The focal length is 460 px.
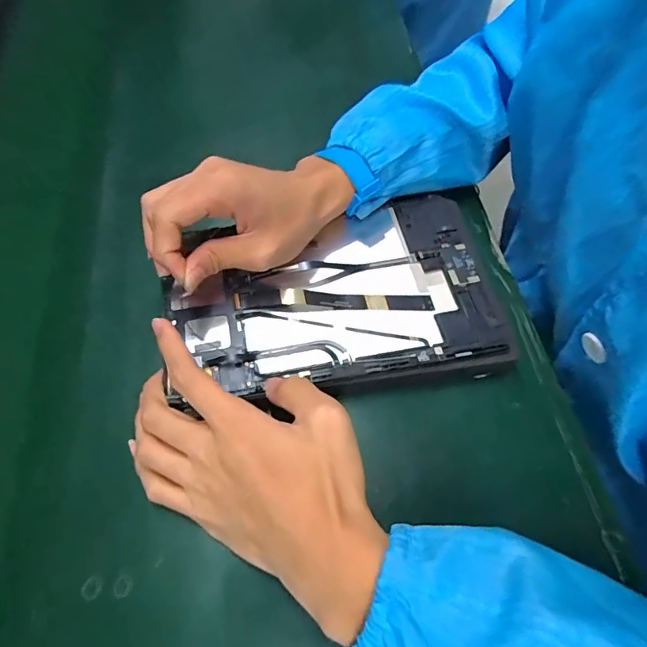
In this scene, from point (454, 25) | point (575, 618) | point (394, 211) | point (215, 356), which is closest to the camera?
point (575, 618)

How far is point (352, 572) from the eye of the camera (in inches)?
9.10

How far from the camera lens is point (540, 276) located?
0.361 metres

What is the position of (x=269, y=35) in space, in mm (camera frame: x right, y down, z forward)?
(-117, -616, 954)

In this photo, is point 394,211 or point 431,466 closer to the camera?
point 431,466

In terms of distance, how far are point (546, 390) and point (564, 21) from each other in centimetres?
24.0

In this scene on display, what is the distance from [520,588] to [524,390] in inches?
6.34

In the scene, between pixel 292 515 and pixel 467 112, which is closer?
pixel 292 515

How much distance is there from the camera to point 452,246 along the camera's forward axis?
0.372 meters

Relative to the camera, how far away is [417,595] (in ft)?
0.719

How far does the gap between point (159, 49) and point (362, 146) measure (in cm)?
80.2

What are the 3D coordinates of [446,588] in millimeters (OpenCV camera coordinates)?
(57, 124, 222)

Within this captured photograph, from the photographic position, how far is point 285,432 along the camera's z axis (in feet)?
0.851

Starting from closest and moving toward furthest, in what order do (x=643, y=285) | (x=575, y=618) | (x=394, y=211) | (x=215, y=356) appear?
(x=575, y=618) → (x=643, y=285) → (x=215, y=356) → (x=394, y=211)

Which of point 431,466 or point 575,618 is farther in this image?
point 431,466

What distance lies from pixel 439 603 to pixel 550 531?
0.425 feet

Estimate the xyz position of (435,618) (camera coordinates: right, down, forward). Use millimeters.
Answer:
(50, 133, 215)

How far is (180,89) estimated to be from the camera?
100.2 cm

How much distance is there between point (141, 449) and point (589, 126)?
0.327m

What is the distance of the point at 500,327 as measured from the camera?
0.340 m

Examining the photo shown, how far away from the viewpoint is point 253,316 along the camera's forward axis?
341mm

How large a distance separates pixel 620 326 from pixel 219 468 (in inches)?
9.25

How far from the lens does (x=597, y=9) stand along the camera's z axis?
0.242m
